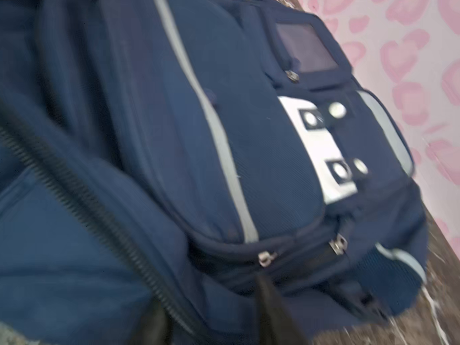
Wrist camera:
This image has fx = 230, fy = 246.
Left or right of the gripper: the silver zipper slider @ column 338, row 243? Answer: Looks like right.
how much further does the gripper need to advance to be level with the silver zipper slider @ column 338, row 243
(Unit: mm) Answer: 47 mm from the fingertips.
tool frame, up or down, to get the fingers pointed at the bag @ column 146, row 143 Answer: It's up in the gripper's frame.
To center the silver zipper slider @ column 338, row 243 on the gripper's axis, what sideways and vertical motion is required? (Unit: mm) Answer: Move 87 mm right and 39 mm down.
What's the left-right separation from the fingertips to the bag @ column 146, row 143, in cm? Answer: Estimate: 3.0 cm left.
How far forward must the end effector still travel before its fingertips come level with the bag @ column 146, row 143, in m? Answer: 0.033 m in the pointing direction.
